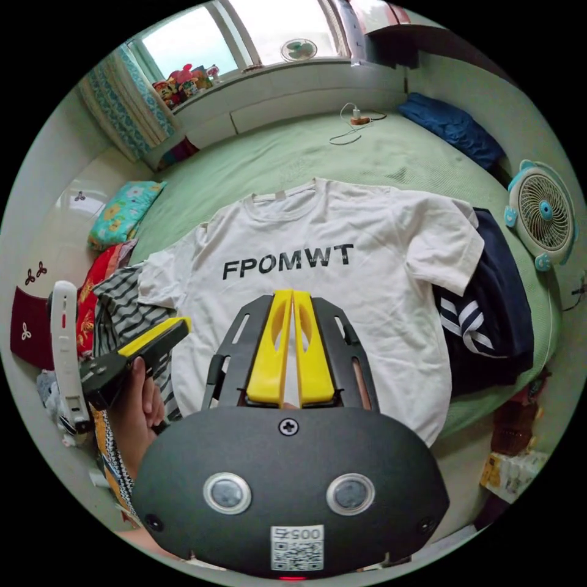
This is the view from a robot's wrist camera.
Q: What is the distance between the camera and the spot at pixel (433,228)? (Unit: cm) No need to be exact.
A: approx. 25 cm
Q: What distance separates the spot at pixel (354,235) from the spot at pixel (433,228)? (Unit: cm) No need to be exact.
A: approx. 17 cm
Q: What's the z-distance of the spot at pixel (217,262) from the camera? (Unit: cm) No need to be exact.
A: approx. 45 cm
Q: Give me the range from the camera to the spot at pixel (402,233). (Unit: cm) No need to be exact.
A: approx. 30 cm
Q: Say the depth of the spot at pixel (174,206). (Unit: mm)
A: approx. 690 mm
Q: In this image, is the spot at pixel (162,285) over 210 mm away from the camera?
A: yep
